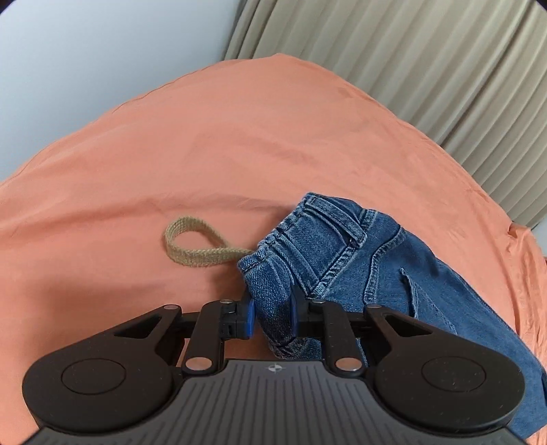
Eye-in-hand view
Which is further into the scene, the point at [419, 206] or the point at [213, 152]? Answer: The point at [419, 206]
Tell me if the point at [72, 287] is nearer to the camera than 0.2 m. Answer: Yes
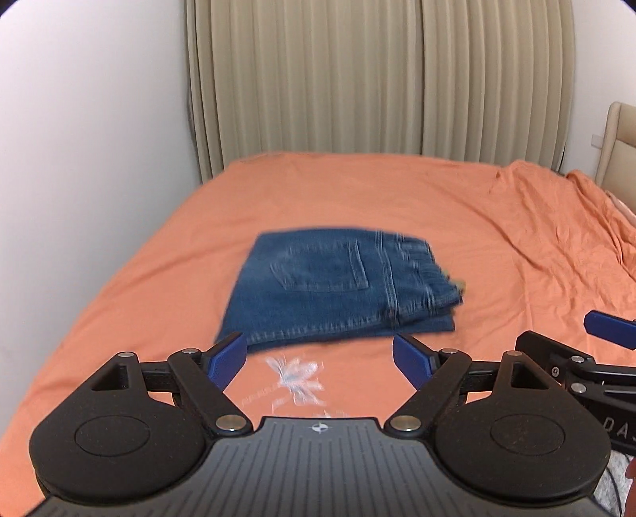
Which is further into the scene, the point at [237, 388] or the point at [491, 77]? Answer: The point at [491, 77]
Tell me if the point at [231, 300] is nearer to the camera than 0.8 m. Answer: Yes
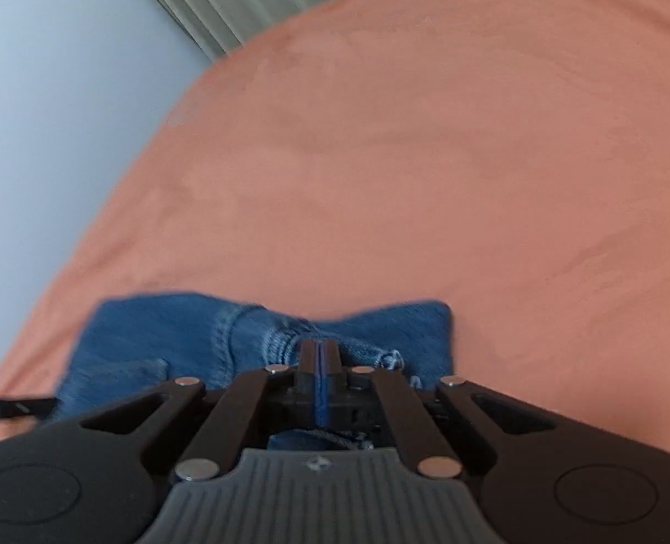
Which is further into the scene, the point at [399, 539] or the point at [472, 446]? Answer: The point at [472, 446]
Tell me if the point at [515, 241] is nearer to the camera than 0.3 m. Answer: Yes
